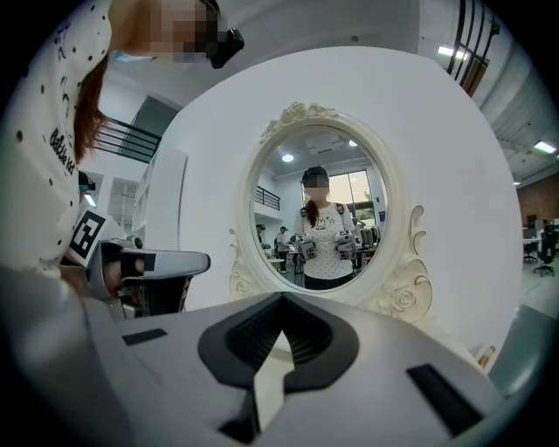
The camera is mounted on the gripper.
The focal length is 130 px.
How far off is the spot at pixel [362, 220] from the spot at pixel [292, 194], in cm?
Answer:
23.7
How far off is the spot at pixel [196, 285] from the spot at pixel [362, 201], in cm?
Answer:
94.8
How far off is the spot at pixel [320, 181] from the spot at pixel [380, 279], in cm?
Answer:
32.4
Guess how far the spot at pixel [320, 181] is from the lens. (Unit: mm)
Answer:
398
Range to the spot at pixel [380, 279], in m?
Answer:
0.259
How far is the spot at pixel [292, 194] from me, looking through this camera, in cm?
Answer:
44.2
